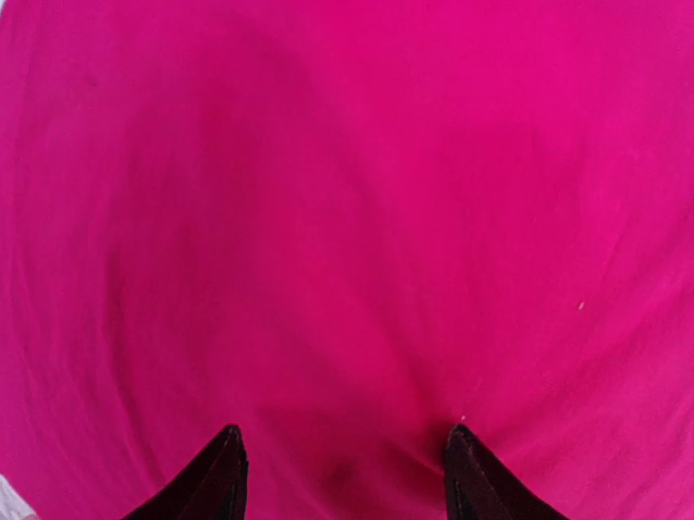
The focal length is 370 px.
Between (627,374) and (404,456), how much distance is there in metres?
0.068

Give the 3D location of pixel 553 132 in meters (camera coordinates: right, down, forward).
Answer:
(0.050, -0.031, 0.077)

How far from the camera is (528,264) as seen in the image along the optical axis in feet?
0.263

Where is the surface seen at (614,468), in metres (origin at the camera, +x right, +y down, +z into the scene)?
(0.085, 0.066, 0.084)

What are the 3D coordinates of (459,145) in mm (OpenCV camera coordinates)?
(26, -26, 80)

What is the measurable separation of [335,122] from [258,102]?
0.023 metres

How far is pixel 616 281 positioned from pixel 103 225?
15.5cm

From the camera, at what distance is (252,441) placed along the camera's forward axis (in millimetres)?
106

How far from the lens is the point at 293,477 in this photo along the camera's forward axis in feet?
0.344

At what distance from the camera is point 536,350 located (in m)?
0.082

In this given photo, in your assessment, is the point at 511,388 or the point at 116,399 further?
the point at 116,399

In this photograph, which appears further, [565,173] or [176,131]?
[176,131]

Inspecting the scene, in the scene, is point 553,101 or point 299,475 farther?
point 299,475

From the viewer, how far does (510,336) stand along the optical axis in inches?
3.29

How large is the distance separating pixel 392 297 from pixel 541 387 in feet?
0.152

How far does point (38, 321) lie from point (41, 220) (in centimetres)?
4.9

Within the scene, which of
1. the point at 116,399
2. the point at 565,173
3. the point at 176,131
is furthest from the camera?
the point at 116,399

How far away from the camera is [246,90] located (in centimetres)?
9.2

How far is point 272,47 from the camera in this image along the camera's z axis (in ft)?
0.291

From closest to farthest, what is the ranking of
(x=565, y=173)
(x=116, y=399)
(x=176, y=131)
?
(x=565, y=173) < (x=176, y=131) < (x=116, y=399)

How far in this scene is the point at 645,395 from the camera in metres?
0.079

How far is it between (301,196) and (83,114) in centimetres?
9.6

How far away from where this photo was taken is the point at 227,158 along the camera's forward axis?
93 millimetres
